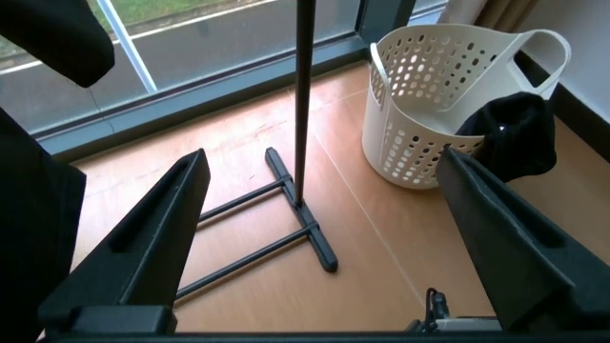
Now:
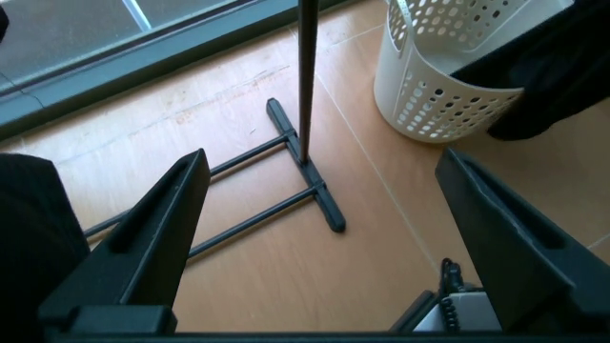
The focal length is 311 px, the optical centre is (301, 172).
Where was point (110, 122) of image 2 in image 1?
[120, 166]
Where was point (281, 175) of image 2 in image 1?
[277, 217]
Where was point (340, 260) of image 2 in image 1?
[333, 298]
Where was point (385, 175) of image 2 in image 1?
[374, 218]
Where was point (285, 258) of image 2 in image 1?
[279, 296]
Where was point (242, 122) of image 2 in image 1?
[242, 168]
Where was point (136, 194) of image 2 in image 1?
hidden
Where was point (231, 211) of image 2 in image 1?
[228, 249]
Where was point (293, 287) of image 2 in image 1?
[286, 325]
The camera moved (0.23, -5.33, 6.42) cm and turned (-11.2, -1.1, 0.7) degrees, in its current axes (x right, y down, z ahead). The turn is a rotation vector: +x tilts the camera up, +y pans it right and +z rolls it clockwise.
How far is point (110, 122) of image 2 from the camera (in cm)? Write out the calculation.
Match in image 1: (120, 166)
Lens distortion: small
Without the rotation = (120, 166) rotated by (11.2, 1.1, -0.7) degrees = (124, 107)
Parallax in y = 107 - 122 = -15 px
Pixels from centre = 107 - 172 = -65 px
Depth = (focal length * move down - pixels from centre * move ahead) / parallax = (311 * (-5.33) - (-65) * 6.42) / (-15) = (-1657.63 - (-417.3)) / (-15) = -1240.33 / (-15) = 82.7 cm
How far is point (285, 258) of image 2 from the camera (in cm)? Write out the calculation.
Match in image 1: (279, 296)
Lens distortion: small
Without the rotation = (279, 296) rotated by (11.2, 1.1, -0.7) degrees = (287, 230)
Parallax in y = 230 - 258 = -28 px
Pixels from centre = 230 - 172 = 58 px
Depth = (focal length * move down - pixels from centre * move ahead) / parallax = (311 * (-5.33) - 58 * 6.42) / (-28) = (-1657.63 - 372.36) / (-28) = -2029.99 / (-28) = 72.5 cm
